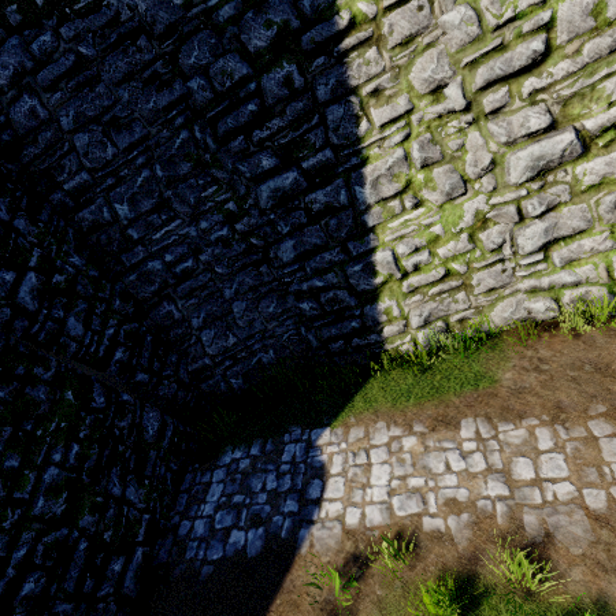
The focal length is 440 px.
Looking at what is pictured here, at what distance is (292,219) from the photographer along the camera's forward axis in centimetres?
723

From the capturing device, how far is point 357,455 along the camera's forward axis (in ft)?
21.5

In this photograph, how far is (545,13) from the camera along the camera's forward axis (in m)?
5.62

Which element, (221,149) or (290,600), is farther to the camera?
(221,149)

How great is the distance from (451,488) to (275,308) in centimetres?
410

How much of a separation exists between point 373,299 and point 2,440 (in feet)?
19.0

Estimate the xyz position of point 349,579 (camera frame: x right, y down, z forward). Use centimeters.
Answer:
(49, 328, 516)

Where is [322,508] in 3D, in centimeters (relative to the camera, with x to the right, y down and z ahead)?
(19, 283, 605)

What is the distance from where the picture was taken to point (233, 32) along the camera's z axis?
6373 millimetres

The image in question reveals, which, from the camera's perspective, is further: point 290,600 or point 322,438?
point 322,438

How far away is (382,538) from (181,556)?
3.23 m

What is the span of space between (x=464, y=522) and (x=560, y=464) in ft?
4.42

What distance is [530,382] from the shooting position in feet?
21.2

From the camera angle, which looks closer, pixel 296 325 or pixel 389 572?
pixel 389 572

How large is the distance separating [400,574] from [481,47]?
6.55 m

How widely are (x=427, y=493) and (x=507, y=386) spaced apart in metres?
2.03

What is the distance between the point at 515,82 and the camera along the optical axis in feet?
19.9

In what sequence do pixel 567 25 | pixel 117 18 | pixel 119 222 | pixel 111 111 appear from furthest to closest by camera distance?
1. pixel 119 222
2. pixel 111 111
3. pixel 117 18
4. pixel 567 25

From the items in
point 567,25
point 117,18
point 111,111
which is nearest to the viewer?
point 567,25

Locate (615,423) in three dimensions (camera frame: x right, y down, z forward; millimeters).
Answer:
(3730, 1433, 5578)

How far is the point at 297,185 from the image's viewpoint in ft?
22.9

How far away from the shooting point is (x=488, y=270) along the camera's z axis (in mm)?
7139

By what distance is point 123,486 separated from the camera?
6356 millimetres
